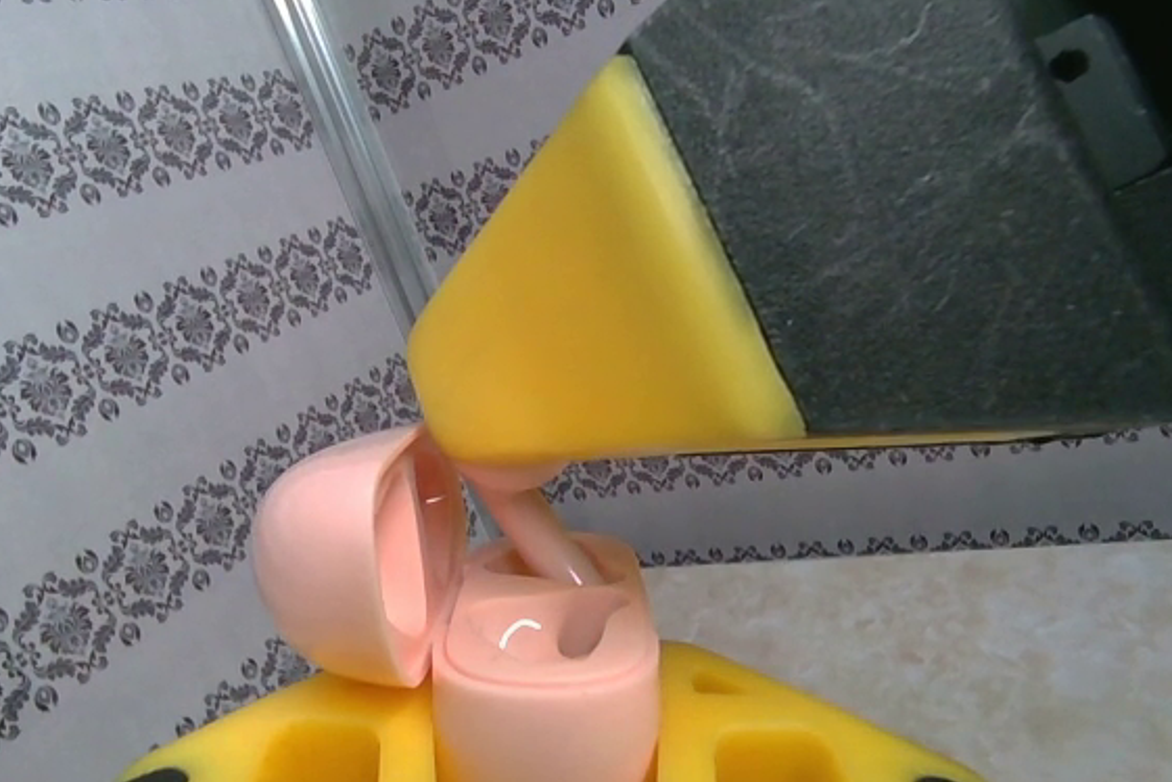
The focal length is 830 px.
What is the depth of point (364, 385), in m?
0.737
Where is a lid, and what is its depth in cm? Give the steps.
Pixel: (360, 538)
Opposite edges: (349, 441), (375, 682)
Apparent size = sqrt((375 - 349)^2 + (682 - 441)^2) = 242 px
Real size ≈ 2.2 cm
Depth = focal length * real size / apparent size = 830 * 2.2 / 242 = 7.5 cm
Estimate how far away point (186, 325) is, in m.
0.598
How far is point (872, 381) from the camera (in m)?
0.066
